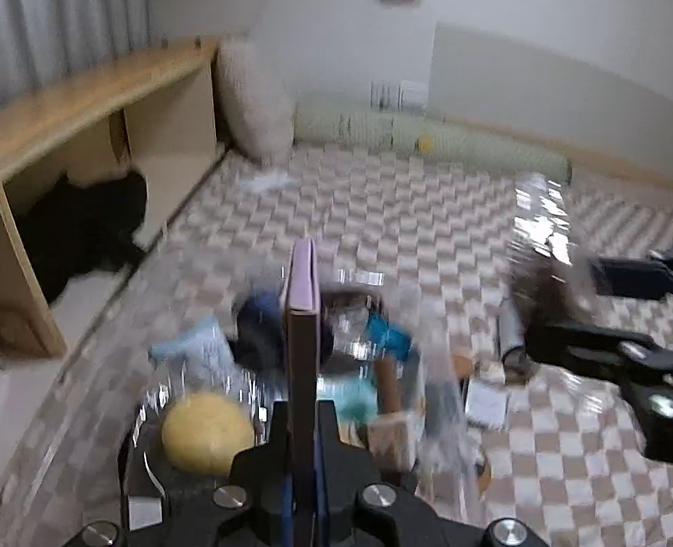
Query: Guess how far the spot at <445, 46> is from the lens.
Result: About 43.5 inches
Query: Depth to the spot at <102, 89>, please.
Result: About 18.8 inches
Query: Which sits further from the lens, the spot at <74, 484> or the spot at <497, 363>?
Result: The spot at <497, 363>
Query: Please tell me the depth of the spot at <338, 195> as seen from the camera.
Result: About 37.2 inches
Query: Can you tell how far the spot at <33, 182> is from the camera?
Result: About 24.7 inches
